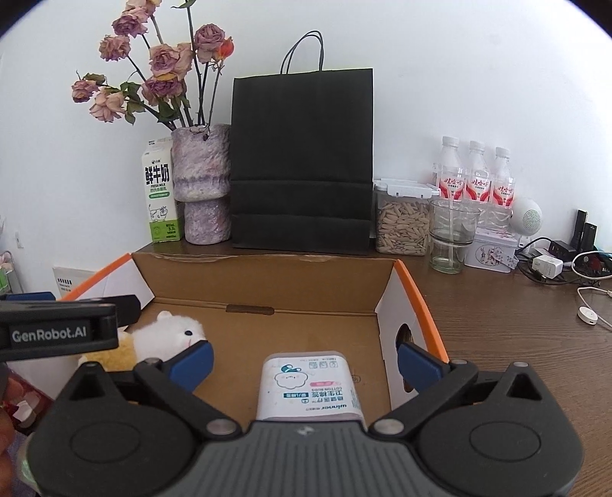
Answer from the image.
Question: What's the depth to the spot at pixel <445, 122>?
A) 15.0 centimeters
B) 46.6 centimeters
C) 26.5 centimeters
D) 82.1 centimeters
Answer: B) 46.6 centimeters

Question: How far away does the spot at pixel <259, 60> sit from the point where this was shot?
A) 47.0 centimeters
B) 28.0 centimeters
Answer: A) 47.0 centimeters

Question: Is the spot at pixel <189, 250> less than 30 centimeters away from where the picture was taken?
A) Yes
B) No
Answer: B) No

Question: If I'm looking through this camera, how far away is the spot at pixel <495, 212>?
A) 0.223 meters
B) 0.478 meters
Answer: B) 0.478 meters

